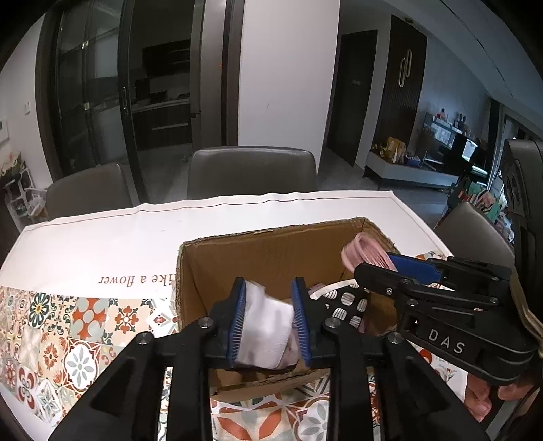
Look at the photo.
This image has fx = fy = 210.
When the point at (128, 273) and the point at (440, 195) are compared by distance to the camera, the closer is the point at (128, 273).
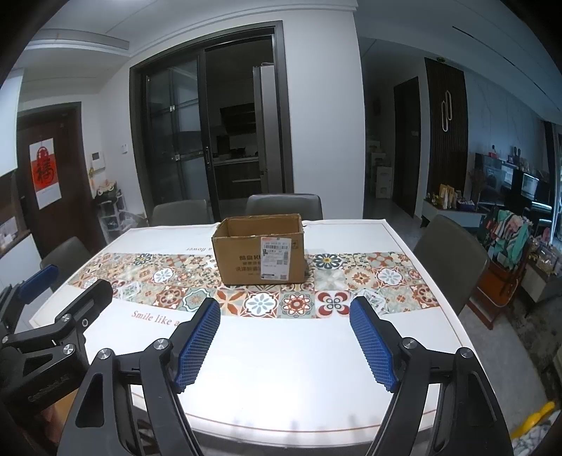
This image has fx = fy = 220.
When the point at (109, 313) and the point at (400, 125) are compared by distance to the camera, the closer is the point at (109, 313).
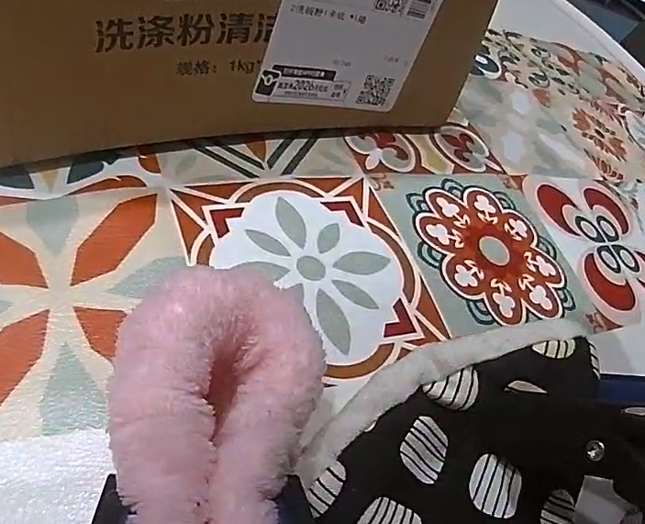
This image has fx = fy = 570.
When the point at (29, 386) and the point at (41, 103) are compared by distance to the camera, the closer is the point at (29, 386).
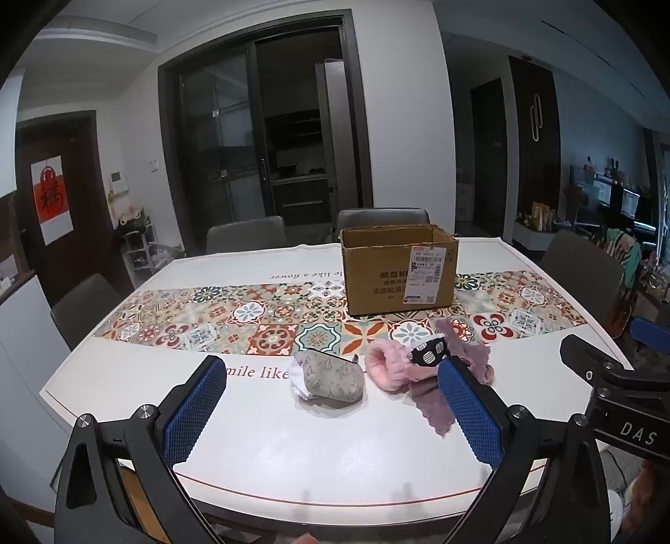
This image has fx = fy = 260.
When the point at (511, 391) and the point at (485, 106) are compared by distance to the camera, the closer is the point at (511, 391).
